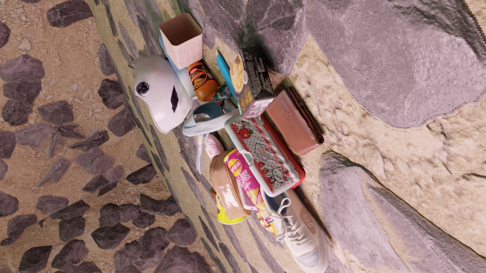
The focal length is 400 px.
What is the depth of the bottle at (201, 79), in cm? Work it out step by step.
Edge pixels: (192, 63), (210, 101)
True span across the view ~ 11.6 cm
Apparent span = sqrt((210 - 192)**2 + (101 - 63)**2) = 42 px
Distance from the camera = focal length * true span / apparent span = 400 * 11.6 / 42 = 110.5 cm
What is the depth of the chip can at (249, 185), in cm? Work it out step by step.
Edge pixels: (230, 151), (268, 222)
True span across the view ~ 21.9 cm
Apparent span = sqrt((268 - 230)**2 + (222 - 151)**2) = 81 px
Distance from the camera = focal length * true span / apparent span = 400 * 21.9 / 81 = 108.1 cm
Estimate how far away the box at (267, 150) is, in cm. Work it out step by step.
Edge pixels: (237, 114), (286, 190)
True span across the view ~ 20.3 cm
Apparent span = sqrt((286 - 237)**2 + (190 - 114)**2) = 90 px
Distance from the camera = focal length * true span / apparent span = 400 * 20.3 / 90 = 90.2 cm
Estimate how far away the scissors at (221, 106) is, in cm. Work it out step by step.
Edge pixels: (214, 101), (214, 135)
True span across the view ~ 9.8 cm
Apparent span = 135 - 101 = 34 px
Distance from the camera = focal length * true span / apparent span = 400 * 9.8 / 34 = 115.3 cm
